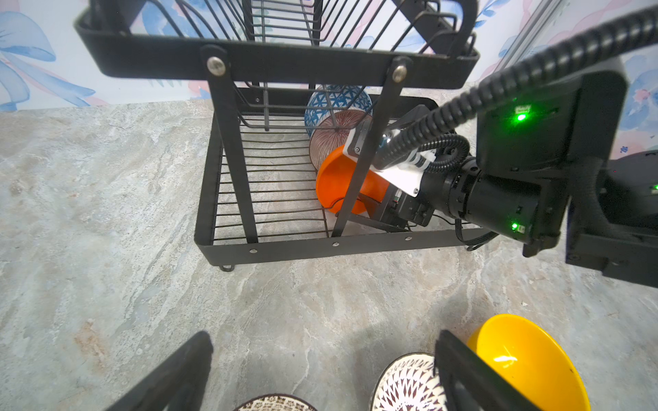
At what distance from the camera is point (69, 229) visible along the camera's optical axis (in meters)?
0.298

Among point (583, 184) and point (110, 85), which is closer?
point (583, 184)

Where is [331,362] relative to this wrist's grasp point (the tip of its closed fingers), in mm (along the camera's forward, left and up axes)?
(169, -10, -111)

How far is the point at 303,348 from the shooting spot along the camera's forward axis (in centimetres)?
26.6

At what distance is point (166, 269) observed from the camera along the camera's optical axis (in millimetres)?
290

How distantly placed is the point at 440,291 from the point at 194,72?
0.357 metres

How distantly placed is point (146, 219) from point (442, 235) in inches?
15.90

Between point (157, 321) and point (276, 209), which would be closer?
point (157, 321)

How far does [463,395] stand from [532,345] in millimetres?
277

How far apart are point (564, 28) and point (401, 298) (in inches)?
29.16

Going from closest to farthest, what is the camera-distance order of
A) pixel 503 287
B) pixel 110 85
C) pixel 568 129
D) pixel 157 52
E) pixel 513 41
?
pixel 157 52 < pixel 568 129 < pixel 503 287 < pixel 110 85 < pixel 513 41

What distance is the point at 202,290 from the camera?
0.282 m

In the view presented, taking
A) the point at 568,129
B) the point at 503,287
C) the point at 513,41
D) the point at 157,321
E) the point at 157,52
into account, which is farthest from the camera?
the point at 513,41

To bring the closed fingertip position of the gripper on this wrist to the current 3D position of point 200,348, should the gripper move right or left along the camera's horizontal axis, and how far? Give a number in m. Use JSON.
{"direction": "left", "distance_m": 0.044}

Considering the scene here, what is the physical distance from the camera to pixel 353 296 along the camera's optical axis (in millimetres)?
305

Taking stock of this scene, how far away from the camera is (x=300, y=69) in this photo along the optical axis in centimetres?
12.2

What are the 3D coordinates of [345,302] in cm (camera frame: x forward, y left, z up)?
(30.0, -2.9, -11.2)

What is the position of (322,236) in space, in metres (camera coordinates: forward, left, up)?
(0.343, 0.002, -0.036)

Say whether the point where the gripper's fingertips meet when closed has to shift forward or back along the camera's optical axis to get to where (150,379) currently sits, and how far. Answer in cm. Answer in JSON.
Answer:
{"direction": "back", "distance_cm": 2.6}

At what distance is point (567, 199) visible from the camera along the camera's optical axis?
0.532 feet

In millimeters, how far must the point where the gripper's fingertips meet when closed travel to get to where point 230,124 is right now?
120

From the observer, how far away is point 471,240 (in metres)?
0.321

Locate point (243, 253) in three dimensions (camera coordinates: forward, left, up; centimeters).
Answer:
(26.3, 9.1, -4.6)

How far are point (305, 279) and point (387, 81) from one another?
24.2cm

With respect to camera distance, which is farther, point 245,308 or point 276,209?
point 276,209

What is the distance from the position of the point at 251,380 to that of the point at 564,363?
0.334 meters

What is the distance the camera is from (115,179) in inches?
13.57
